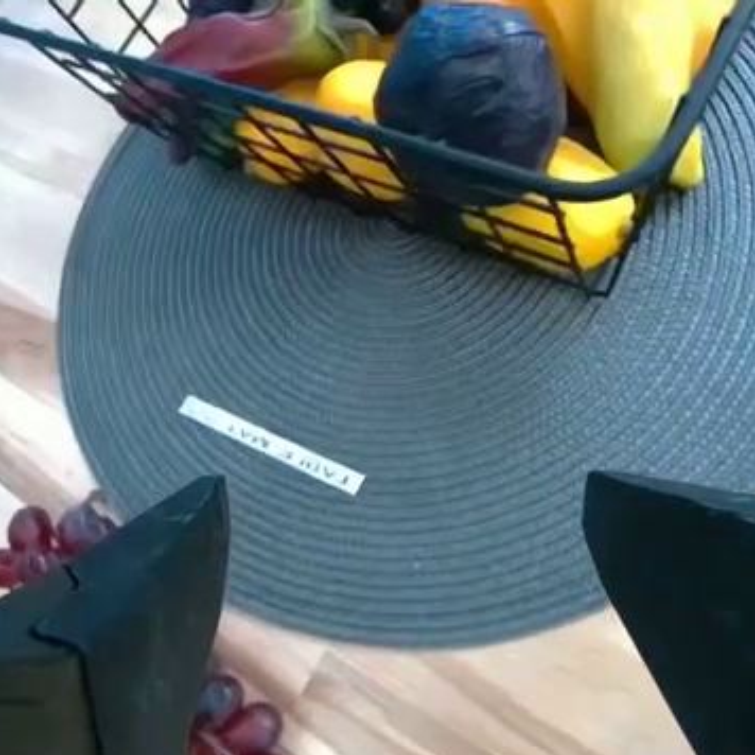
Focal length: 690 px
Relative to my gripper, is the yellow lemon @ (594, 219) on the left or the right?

Should be right.

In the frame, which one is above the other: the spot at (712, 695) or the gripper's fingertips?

In the frame, the gripper's fingertips are above the spot at (712, 695).

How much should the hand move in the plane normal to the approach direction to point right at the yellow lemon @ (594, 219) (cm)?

It's 7.4 centimetres right and 2.5 centimetres up.

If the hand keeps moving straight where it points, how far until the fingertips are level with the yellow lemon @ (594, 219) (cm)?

14.6 centimetres or so.

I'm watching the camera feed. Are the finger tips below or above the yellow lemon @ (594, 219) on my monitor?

In the shot, the finger tips are below the yellow lemon @ (594, 219).

